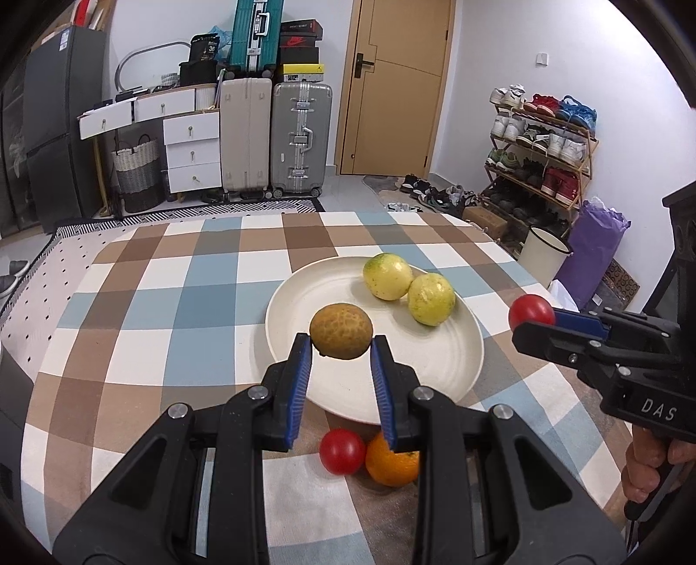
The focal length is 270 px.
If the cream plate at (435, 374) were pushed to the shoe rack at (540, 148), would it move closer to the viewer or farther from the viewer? Farther.
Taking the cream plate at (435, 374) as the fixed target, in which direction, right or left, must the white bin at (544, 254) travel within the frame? Left.
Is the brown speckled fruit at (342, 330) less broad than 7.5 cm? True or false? True.
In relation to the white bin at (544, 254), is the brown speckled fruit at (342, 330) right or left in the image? Left.
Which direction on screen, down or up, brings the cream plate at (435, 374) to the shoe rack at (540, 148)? Up.
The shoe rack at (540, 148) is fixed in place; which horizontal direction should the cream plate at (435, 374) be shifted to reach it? Right.
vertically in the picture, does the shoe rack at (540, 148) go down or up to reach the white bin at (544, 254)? Down.
